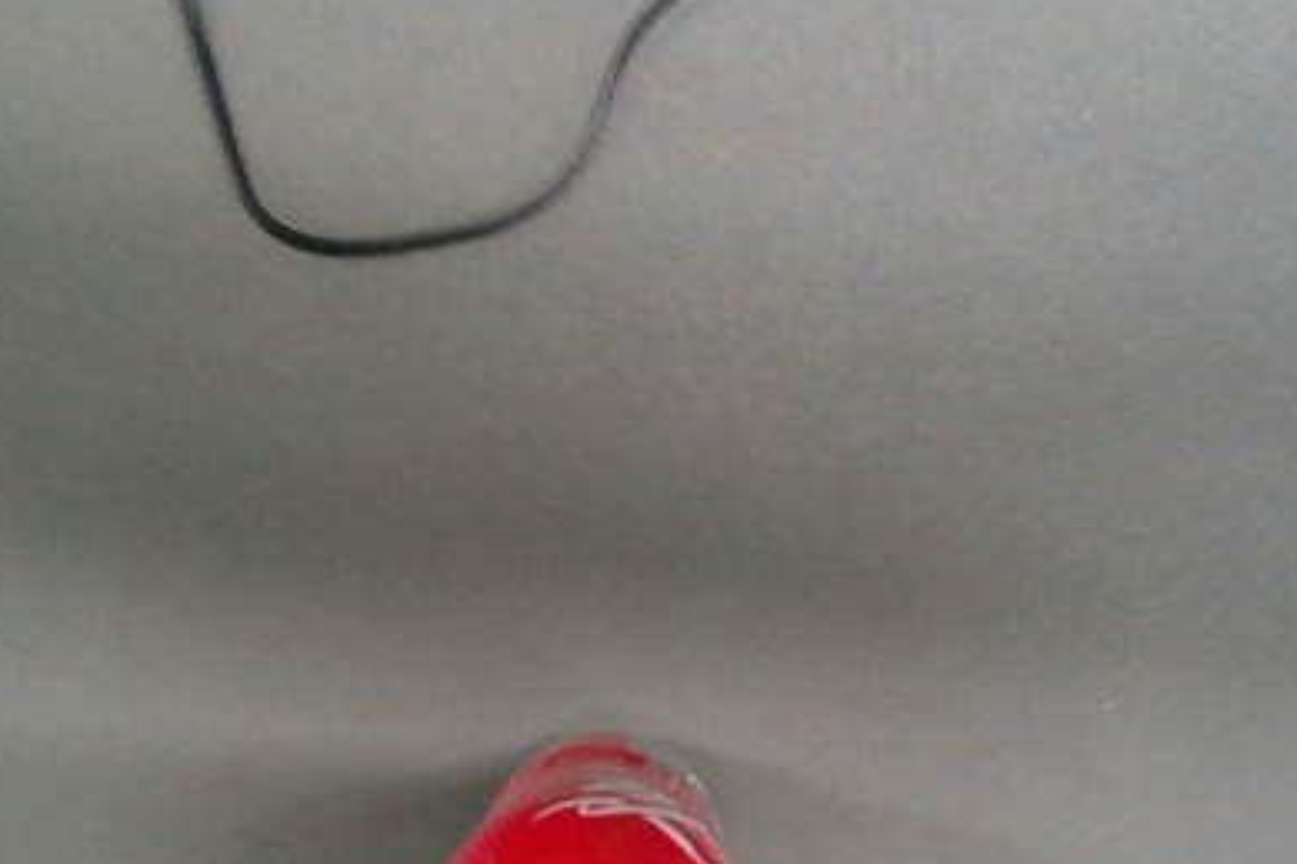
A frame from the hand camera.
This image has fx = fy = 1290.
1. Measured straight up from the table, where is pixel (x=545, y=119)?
It's 0 millimeters up.
